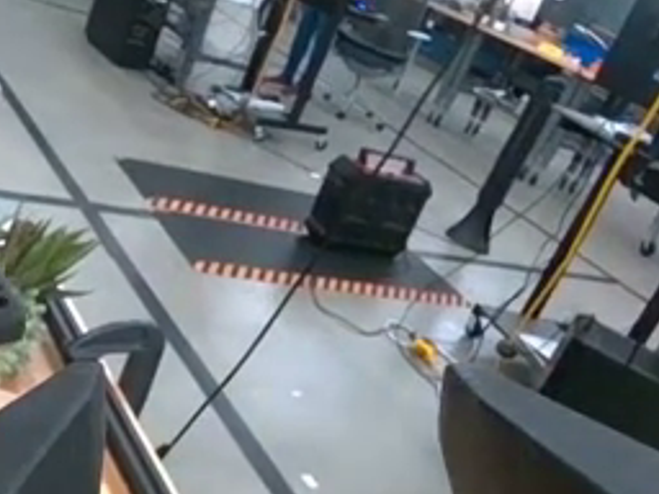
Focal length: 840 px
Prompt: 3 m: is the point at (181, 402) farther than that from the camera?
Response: Nope.

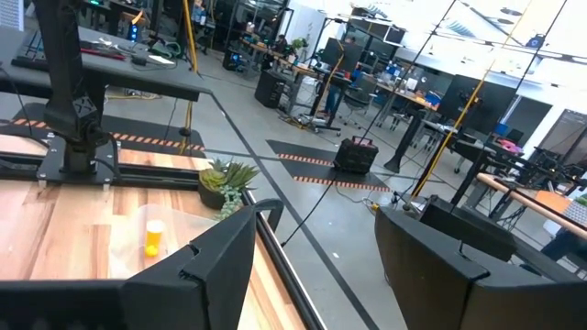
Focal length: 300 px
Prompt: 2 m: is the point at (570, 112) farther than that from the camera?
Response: Yep.

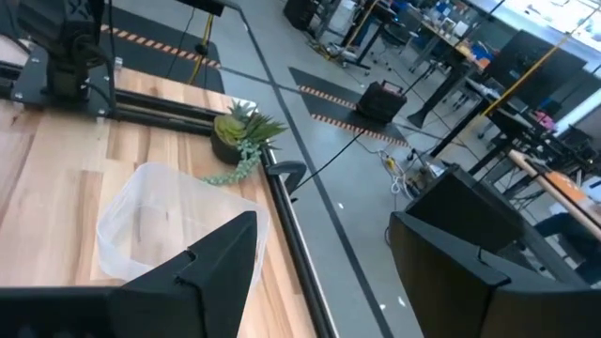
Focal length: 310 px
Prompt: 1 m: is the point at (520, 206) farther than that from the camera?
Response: Yep.

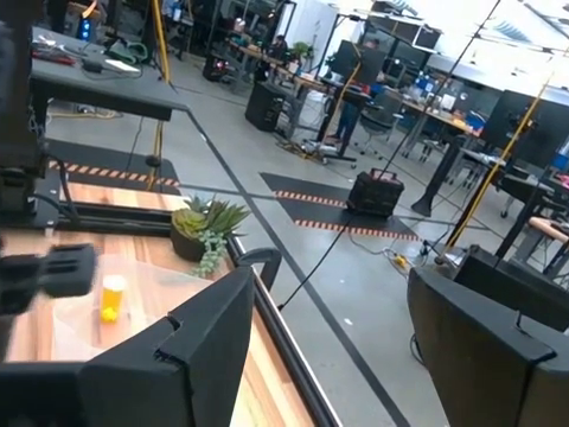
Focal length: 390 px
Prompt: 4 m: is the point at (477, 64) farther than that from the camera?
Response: Yep.

